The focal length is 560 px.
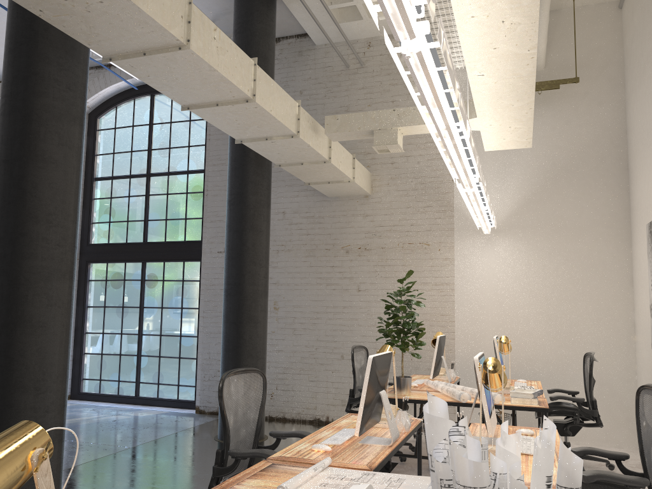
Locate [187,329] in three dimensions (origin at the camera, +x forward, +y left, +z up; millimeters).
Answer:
(8562, 2100, -1157)

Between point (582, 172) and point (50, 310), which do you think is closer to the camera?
point (50, 310)

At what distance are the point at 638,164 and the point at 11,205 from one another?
5.82 metres

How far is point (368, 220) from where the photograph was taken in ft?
24.5

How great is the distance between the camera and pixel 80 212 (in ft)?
30.7

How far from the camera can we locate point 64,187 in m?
3.69

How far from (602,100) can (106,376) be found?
317 inches

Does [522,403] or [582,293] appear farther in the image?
[582,293]

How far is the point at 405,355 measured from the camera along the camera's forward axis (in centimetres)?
712

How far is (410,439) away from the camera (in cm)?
651

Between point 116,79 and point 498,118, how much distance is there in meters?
6.72

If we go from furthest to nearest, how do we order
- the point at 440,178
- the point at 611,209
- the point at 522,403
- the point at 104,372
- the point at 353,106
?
the point at 104,372
the point at 353,106
the point at 440,178
the point at 611,209
the point at 522,403

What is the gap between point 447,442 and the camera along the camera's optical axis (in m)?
1.56

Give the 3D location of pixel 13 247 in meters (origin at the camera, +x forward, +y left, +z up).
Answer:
(3.51, 1.94, 0.04)

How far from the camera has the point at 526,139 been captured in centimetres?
535

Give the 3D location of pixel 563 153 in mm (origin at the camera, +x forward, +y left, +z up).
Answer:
(6766, -2850, 1192)

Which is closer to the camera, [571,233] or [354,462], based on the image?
[354,462]

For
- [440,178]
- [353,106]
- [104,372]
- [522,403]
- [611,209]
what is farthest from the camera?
[104,372]

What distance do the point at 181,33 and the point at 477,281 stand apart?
15.8 feet

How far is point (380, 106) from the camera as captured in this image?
7.59 metres

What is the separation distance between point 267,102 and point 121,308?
573 cm

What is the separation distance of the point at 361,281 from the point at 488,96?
3566 millimetres

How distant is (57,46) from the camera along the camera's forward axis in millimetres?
3711
